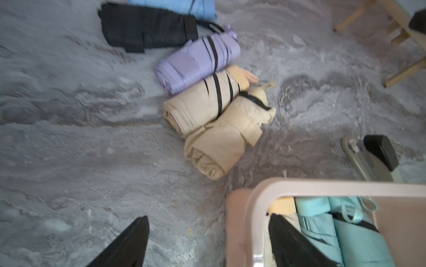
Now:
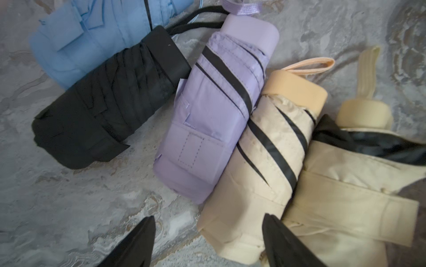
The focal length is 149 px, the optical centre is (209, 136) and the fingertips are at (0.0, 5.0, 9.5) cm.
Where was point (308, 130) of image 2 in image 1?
[235, 92]
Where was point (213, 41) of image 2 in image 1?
[213, 35]
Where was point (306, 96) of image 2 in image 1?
[240, 79]
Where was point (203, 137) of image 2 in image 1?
[191, 61]
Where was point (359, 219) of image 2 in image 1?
[238, 122]
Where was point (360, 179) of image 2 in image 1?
[244, 108]
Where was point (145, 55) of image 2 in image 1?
[180, 19]
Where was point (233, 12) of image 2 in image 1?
[226, 32]
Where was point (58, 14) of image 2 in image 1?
out of view
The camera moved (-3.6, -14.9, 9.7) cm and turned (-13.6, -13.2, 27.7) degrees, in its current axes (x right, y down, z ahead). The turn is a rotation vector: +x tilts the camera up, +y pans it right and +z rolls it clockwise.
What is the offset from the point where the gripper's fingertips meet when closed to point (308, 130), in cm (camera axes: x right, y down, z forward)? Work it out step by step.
In image 1: (235, 92)
Lens distortion: small
Corrected for the turn = (235, 92) rotated by (13.6, 13.2, -27.7) degrees = (239, 30)
Parallax in y = 30 - 130 = -100 px
Pixels from centre = 30 - 136 = -106 px
Depth = (focal length * move down - pixels from centre * move ahead) / parallax = (149 * (-14.9) - (-106) * 9.7) / (-100) = (-2220.1 - (-1028.2)) / (-100) = -1191.9 / (-100) = 11.9 cm
Right of the camera = (x - centre x) * depth / focal length = (308 - 209) * 11.9 / 149 = 7.9 cm
Down from the camera = (y - centre y) * depth / focal length = (130 - 136) * 11.9 / 149 = -0.5 cm
From the fingertips = (right, down, depth) - fingertips = (7.9, -0.5, 11.9) - (0.0, 5.0, 9.5) = (7.9, -5.5, 2.4) cm
Is that point where the fingertips would close? no
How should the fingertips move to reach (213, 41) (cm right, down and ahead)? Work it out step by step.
In image 1: (213, 35)
Lens distortion: small, but non-square pixels can throw off triangulation
Depth: about 13.2 cm
Right of the camera: about 0.4 cm
Down from the camera: about -7.9 cm
From the fingertips = (right, down, depth) - fingertips = (0.4, -7.9, 13.2) - (0.0, 5.0, 9.5) = (0.4, -12.9, 3.7) cm
Is that point where the fingertips would close? no
